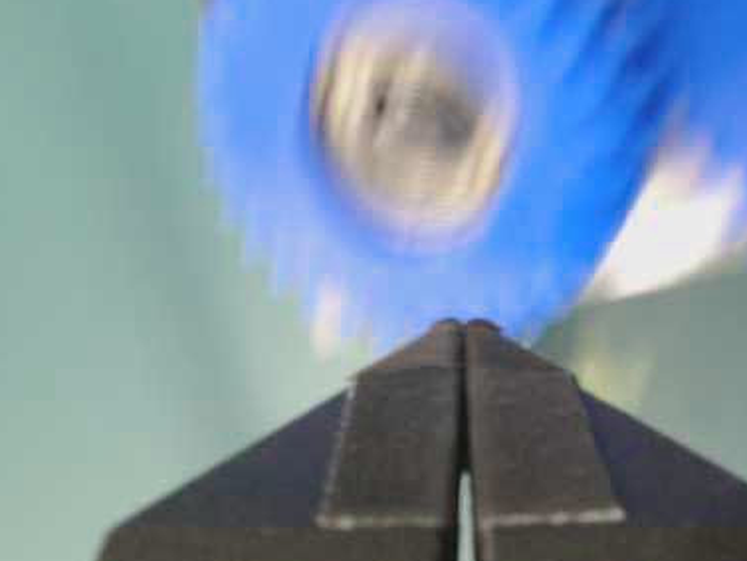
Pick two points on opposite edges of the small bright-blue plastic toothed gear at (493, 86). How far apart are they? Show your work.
True size ≈ 6.3 cm
Opposite edges: (201, 86), (666, 86)
Size in pixels = 666 − 201 = 465 px
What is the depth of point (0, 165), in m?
0.265
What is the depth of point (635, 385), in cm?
27.8
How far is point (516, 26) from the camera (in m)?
0.161
